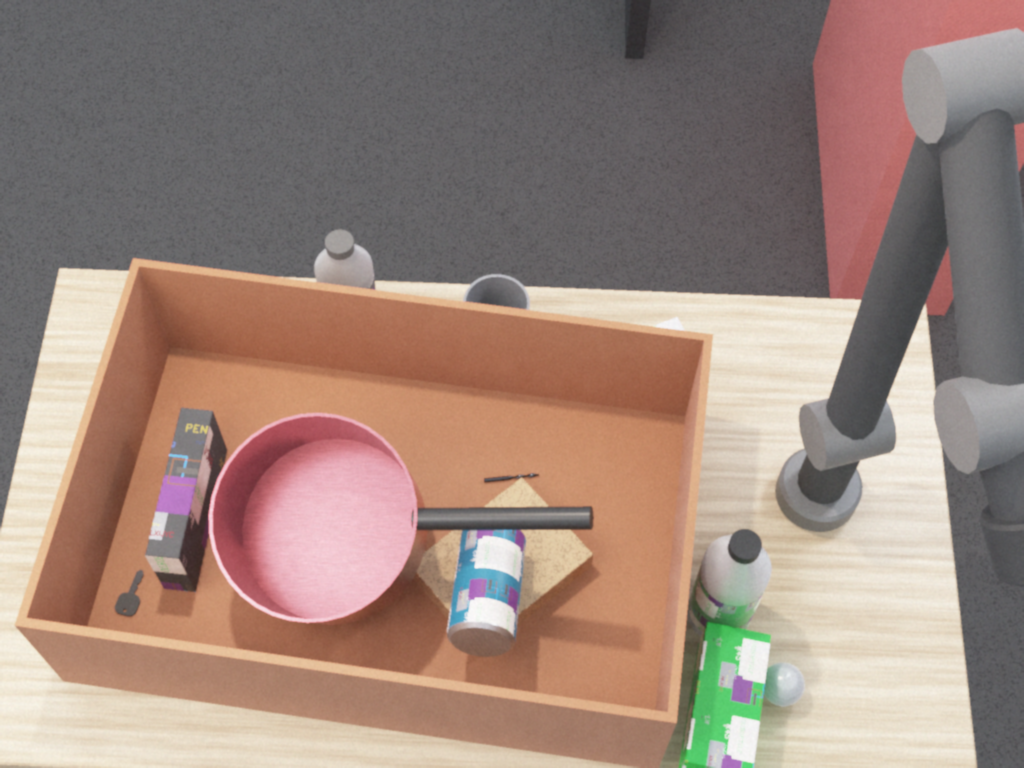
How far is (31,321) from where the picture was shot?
262.6 centimetres

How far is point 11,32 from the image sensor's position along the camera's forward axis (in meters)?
2.948

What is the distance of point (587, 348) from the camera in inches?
59.74

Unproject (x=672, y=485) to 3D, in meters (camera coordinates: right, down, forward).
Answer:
(0.173, 0.109, 1.576)

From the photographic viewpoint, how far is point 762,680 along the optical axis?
140.1cm

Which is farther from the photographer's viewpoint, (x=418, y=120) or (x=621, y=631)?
(x=418, y=120)

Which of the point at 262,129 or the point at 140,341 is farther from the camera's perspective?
the point at 262,129

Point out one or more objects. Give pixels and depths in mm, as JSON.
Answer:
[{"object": "box", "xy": [186, 500], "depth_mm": 1459}, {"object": "can", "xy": [487, 591], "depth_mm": 1397}]

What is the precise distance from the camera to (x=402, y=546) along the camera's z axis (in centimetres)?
149.3

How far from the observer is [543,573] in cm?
148.9

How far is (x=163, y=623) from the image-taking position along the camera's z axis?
149.6cm

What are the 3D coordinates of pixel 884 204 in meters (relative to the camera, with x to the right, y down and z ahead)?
(0.600, -0.289, 2.357)

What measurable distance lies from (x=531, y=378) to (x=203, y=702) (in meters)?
0.480

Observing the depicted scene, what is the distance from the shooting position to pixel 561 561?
4.907ft

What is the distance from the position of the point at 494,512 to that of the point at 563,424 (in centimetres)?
26.1

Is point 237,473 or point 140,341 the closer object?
point 237,473

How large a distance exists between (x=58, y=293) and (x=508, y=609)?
2.218ft

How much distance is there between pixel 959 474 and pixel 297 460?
4.573 ft
